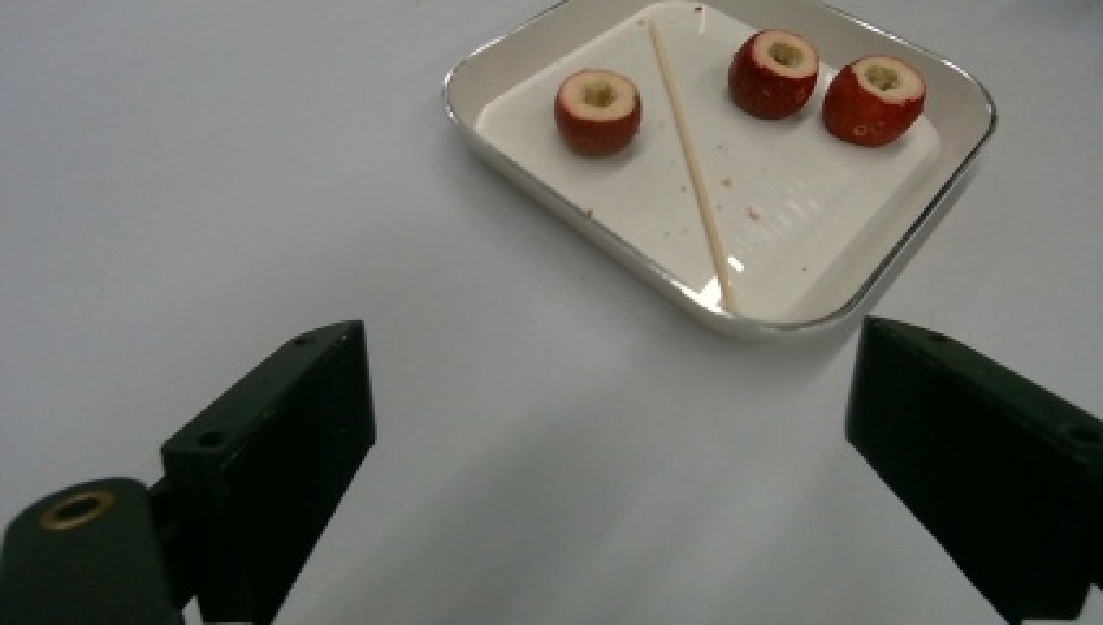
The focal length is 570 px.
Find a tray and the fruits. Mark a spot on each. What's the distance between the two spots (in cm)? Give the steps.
Tray: pixel (794, 207), depth: about 18.6 cm
Fruits: pixel (599, 113), depth: about 18.1 cm
Difference in the image plane: about 7.1 cm
Depth difference = 18.6 - 18.1 = 0.5 cm
Distance = sqrt(difference in the image plane^2 + depth difference^2) = sqrt(7.1^2 + 0.5^2) = 7.1 cm
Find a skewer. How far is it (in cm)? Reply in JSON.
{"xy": [690, 160], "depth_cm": 19.5}
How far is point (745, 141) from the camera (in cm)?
20.2
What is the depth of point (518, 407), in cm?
15.0
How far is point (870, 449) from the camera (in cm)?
8.9
